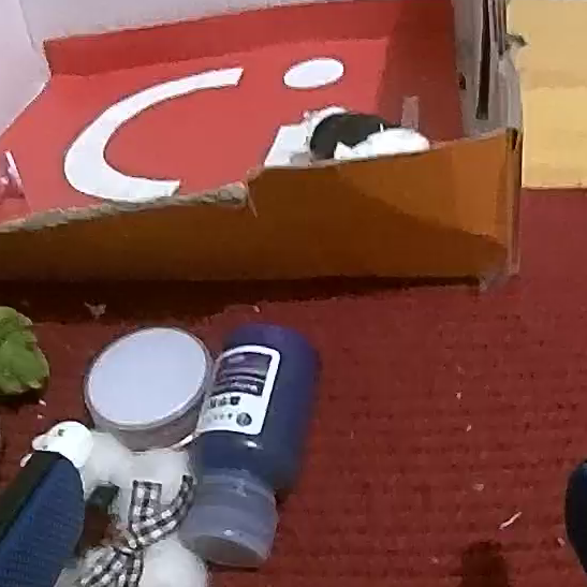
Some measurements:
From the camera's angle, does the dark purple bottle at 257,416 head right if it's pushed away from the white fluffy toy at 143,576?
[A] no [B] yes
Answer: [B]
For an observer opposite the camera and looking at it, does the dark purple bottle at 257,416 appear to the left of the white fluffy toy?
[A] yes [B] no
Answer: [A]
